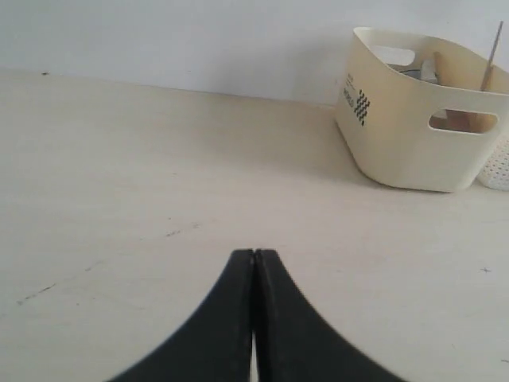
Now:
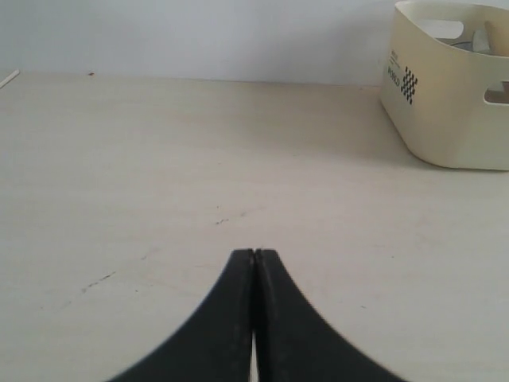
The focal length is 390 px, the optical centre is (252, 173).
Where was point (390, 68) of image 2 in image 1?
[345, 89]
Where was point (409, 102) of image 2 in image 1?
[361, 123]
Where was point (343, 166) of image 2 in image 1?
[297, 182]
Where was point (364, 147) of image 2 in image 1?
[318, 164]
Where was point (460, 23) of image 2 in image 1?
[412, 52]
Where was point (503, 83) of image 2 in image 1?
[446, 111]
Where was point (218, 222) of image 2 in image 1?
[169, 234]
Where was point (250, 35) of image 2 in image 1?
[212, 47]
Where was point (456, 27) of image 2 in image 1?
[407, 55]
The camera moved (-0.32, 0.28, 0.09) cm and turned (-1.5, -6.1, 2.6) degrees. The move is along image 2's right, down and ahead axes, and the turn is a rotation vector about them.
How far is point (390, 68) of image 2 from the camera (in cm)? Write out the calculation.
In image 1: (345, 89)
Lens distortion: small
Without the rotation = (345, 89) rotated by (1.5, 6.1, -2.6) degrees = (387, 70)
Shift in x = 387 - 390 = -3 px, too small to triangulate
Depth by eye ≈ 55.6 cm
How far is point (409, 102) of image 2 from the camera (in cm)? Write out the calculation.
In image 1: (361, 123)
Lens distortion: small
Without the rotation = (361, 123) rotated by (1.5, 6.1, -2.6) degrees = (405, 104)
Shift in x = 405 - 409 = -4 px, too small to triangulate
Depth by eye ≈ 48.6 cm
